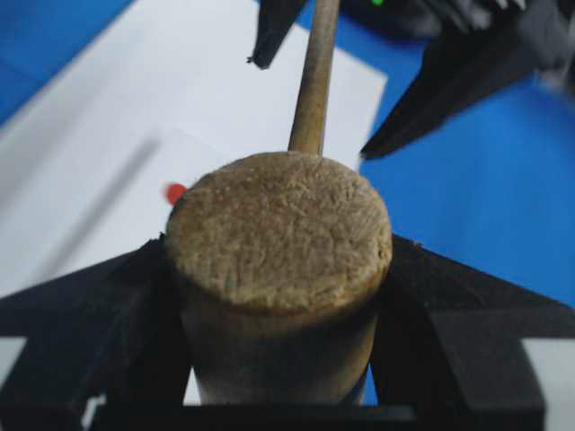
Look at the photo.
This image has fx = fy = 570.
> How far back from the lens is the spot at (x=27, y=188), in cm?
33.6
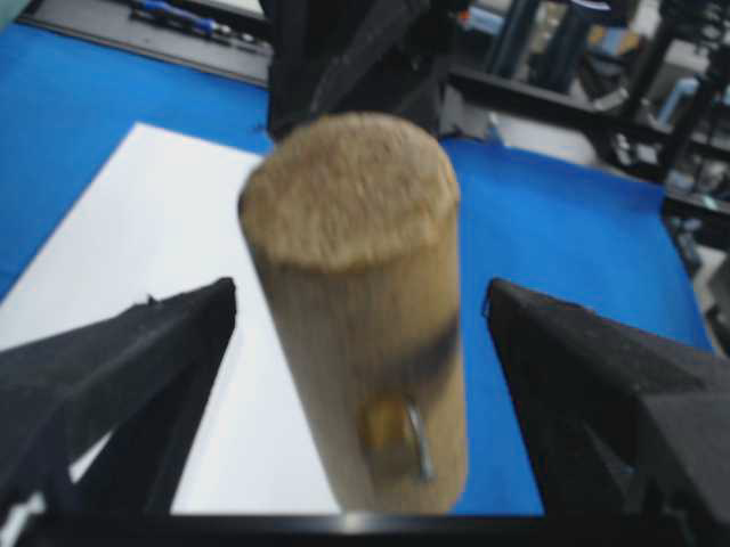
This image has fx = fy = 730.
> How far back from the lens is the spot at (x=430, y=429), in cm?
15.9
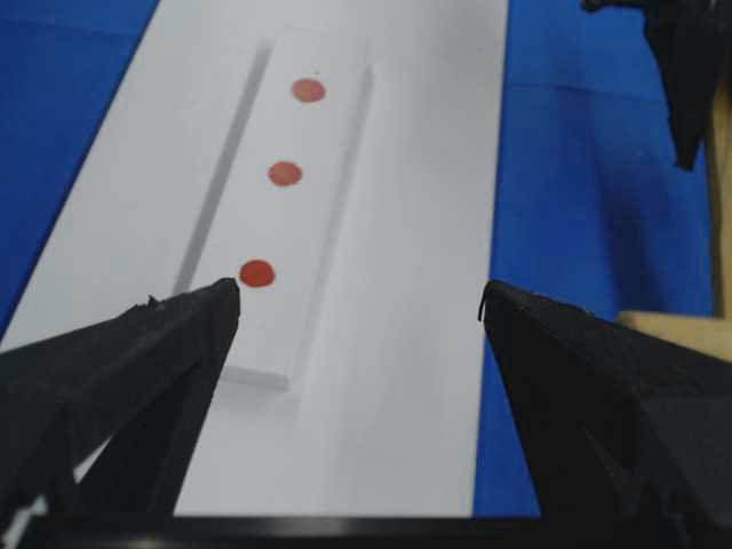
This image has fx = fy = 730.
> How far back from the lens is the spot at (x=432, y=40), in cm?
45.6
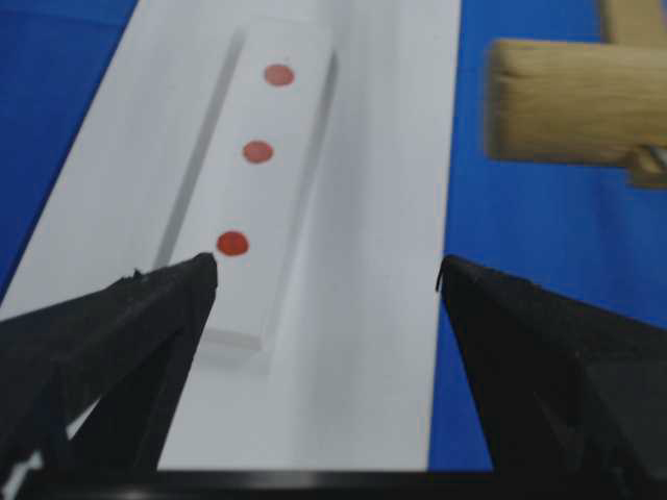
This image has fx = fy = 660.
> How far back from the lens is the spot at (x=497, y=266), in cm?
36.4
